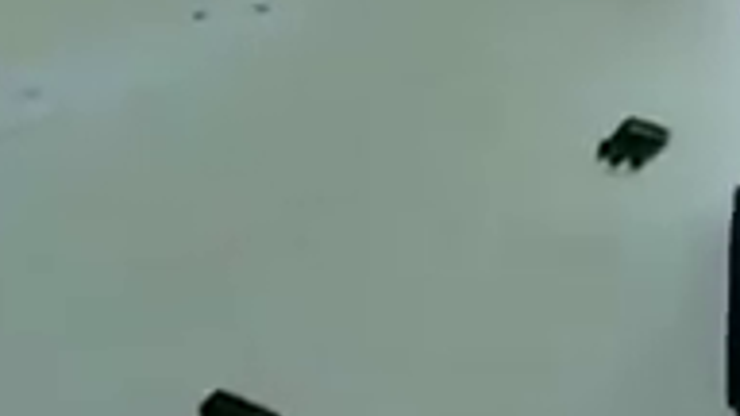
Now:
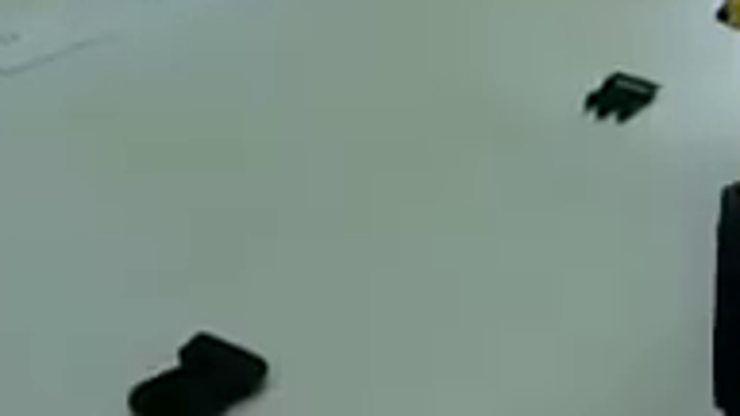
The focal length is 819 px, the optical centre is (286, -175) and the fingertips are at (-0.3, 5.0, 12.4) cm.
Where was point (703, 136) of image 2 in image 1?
[715, 177]
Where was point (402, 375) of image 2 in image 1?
out of view
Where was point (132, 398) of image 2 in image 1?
out of view
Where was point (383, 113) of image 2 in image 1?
[399, 162]
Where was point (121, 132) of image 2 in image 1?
[140, 185]
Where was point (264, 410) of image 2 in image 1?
out of view
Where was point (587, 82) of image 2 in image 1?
[601, 129]
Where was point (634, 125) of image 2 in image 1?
[647, 171]
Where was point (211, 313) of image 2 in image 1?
[227, 368]
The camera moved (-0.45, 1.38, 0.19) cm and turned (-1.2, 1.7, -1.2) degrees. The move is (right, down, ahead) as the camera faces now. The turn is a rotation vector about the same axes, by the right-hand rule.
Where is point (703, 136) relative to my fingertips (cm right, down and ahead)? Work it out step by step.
In image 1: (715, 177)
Lens distortion: too large to triangulate
Depth ~ 25.4 cm
Right of the camera ~ 15.1 cm
Down from the camera ~ 11.3 cm
Offset = (right, down, depth) - fingertips = (15.1, 11.3, 25.4) - (-0.3, 5.0, 12.4) = (15.4, 6.3, 13.0) cm
Between the fingers? no
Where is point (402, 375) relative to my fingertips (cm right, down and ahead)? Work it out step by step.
In image 1: out of view, so can't triangulate
Depth ~ 15.9 cm
Right of the camera ~ 2.7 cm
Down from the camera ~ 12.9 cm
Offset = (right, down, depth) - fingertips = (2.7, 12.9, 15.9) - (-0.3, 5.0, 12.4) = (3.0, 7.9, 3.5) cm
Between the fingers? no
